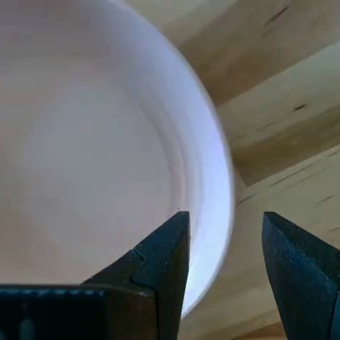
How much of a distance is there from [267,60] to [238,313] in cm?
14.7

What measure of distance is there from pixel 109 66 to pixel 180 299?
116 mm

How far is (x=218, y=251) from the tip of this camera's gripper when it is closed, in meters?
0.043

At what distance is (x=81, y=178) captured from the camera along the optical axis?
0.177 m

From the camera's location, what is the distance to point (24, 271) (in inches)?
7.81

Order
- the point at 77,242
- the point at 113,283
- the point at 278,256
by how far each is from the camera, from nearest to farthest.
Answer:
the point at 113,283 < the point at 278,256 < the point at 77,242

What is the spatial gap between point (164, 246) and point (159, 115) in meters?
0.089

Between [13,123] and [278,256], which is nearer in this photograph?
[278,256]

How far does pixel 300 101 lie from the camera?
0.140 m

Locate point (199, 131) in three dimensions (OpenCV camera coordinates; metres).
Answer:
(0.014, -0.017, 0.137)

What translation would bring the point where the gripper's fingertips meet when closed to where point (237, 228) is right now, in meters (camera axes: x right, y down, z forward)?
(0.016, 0.012, 0.060)

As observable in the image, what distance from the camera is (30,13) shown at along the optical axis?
150 mm

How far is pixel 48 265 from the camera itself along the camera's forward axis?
19.9 centimetres

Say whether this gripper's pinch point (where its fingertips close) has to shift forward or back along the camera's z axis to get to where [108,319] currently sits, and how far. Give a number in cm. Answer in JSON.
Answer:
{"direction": "back", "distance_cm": 7.1}

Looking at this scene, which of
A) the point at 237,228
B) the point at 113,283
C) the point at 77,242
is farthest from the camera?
the point at 77,242

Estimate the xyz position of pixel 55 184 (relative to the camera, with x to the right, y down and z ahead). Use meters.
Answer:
(-0.065, 0.008, 0.182)

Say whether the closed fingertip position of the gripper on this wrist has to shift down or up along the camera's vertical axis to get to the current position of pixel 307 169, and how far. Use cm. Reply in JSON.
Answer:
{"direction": "up", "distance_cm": 2.0}

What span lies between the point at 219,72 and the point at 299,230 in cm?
8.9

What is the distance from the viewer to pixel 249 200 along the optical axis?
161 mm

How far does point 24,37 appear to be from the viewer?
0.520 feet

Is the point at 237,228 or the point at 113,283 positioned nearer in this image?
the point at 113,283

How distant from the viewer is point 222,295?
7.20 inches

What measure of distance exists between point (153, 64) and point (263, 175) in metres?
0.077

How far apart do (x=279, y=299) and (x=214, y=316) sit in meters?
0.117

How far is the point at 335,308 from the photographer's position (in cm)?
5.7

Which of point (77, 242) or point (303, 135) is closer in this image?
point (303, 135)

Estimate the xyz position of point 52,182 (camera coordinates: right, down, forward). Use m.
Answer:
(-0.066, 0.007, 0.182)
